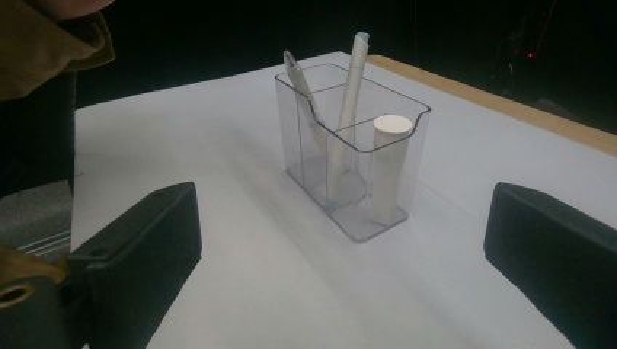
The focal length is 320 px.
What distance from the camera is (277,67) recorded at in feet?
2.020

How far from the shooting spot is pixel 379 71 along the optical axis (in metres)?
0.570

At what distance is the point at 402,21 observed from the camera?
4.556 ft

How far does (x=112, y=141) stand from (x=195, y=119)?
10.6 centimetres

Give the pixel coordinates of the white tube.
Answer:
(386, 167)

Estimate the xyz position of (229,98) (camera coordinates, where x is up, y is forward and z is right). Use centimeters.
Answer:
(12.2, 49.7, -12.4)

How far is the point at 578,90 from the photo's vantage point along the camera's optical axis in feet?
4.983

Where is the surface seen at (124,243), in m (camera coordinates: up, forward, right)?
(-0.014, 0.062, -0.036)

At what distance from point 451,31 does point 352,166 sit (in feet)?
4.931

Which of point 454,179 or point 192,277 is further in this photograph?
point 454,179

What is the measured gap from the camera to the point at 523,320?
19.5cm

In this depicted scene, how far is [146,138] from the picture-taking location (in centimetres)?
40.3

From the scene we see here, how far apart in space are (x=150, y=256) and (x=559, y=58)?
208.3 centimetres

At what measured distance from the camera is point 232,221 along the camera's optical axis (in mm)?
276

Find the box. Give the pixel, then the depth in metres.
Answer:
(352, 156), 0.207 metres

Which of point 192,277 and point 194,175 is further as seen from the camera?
point 194,175

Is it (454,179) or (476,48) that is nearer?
(454,179)

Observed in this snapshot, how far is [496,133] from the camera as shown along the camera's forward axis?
14.94 inches

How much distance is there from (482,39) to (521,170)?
1367mm
